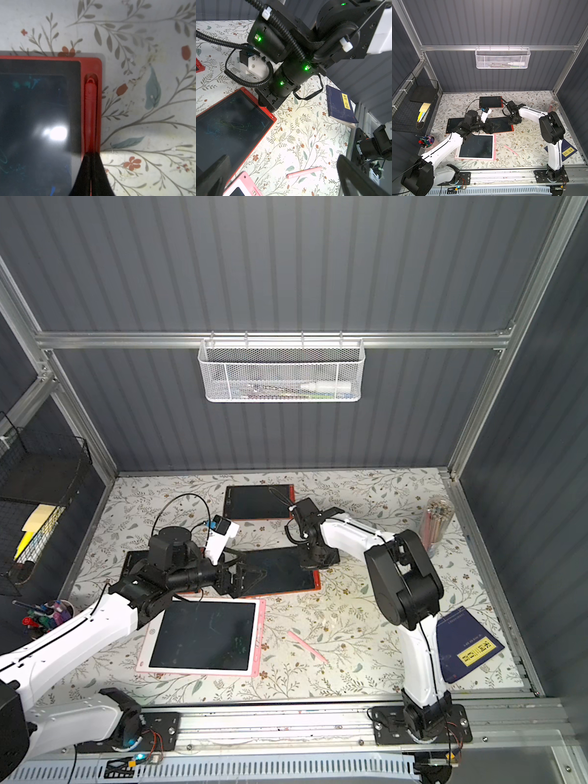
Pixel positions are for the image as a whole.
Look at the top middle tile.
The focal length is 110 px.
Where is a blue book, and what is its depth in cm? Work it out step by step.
Pixel: (340, 105)
Edges: (333, 87), (345, 125)
Apparent size = sqrt((345 - 333)^2 + (125 - 87)^2) = 40 px
Physical size: about 18.8 cm
Depth = focal length * physical size / apparent size = 110 * 18.8 / 40 = 51.7 cm
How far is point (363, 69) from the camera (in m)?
0.574
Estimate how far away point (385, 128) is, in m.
0.333
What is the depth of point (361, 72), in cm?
58.4
